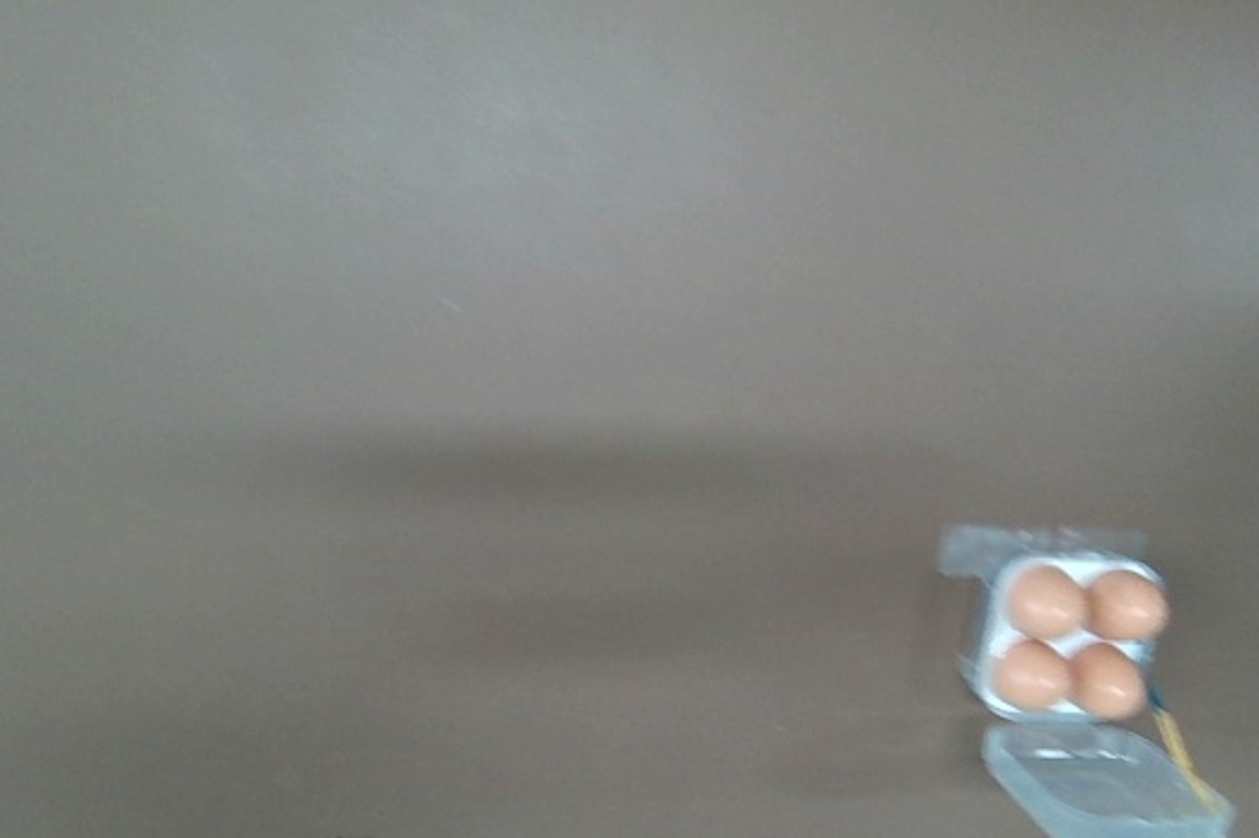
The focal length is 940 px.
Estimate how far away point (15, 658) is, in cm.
49.5
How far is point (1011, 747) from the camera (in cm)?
55.8
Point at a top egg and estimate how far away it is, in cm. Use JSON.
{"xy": [1047, 609], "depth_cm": 52.1}
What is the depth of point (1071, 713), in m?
0.56
